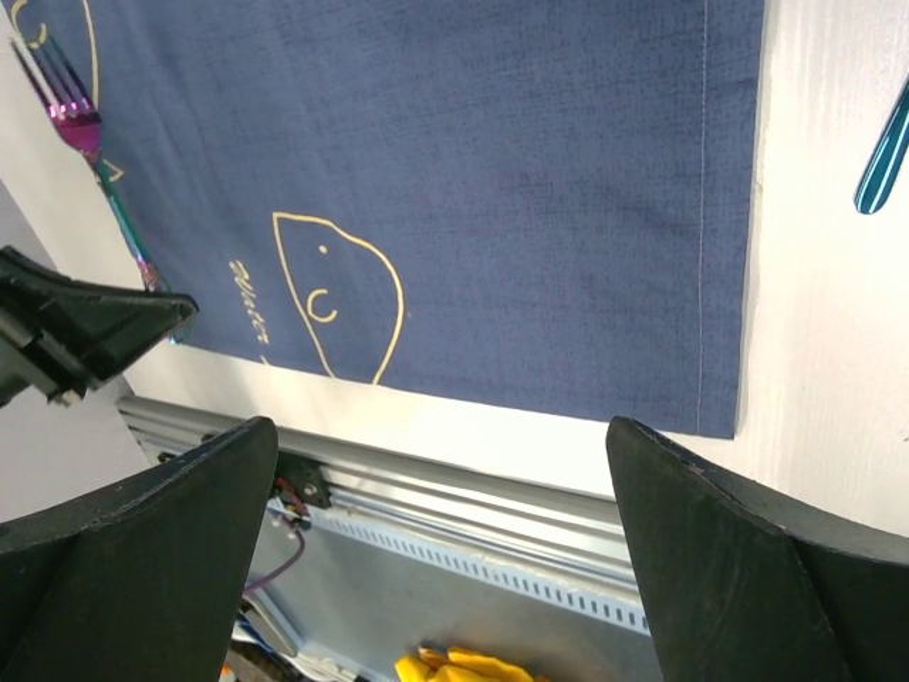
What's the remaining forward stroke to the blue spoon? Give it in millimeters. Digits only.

120

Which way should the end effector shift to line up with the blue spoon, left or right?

right

